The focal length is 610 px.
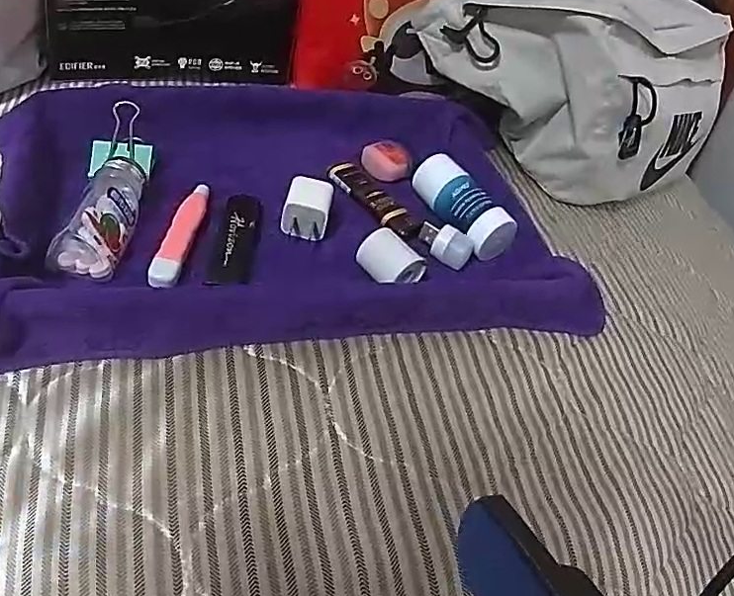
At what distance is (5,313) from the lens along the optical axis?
9.82 inches

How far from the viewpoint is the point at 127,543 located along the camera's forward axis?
22.7 centimetres

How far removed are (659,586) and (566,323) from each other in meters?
0.17

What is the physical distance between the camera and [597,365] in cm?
37.9

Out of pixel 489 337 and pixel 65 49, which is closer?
pixel 489 337

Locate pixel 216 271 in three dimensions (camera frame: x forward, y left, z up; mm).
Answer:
(327, 83, 15)

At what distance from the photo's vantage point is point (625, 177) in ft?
1.59

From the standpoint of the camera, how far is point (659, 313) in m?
0.44

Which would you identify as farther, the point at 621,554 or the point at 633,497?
the point at 633,497

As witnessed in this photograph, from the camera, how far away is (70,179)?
362 mm

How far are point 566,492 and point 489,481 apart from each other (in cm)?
4.8

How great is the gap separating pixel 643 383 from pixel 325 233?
0.24 meters

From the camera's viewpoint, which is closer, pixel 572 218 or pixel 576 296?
pixel 576 296

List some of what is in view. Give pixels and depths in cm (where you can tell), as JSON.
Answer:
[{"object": "pink eraser", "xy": [385, 158], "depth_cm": 43.4}, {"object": "black case", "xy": [233, 240], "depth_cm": 34.5}, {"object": "clear pill bottle", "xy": [98, 230]}, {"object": "white charger", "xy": [308, 208], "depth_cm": 36.3}, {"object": "green binder clip", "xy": [123, 151], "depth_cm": 36.9}, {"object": "white tape roll", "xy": [390, 255], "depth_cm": 34.9}]

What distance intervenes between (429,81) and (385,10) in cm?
8.6

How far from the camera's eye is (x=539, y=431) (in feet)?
1.08

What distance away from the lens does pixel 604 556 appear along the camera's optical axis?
0.925 feet

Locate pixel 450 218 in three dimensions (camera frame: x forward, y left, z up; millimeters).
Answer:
(408, -58, 53)
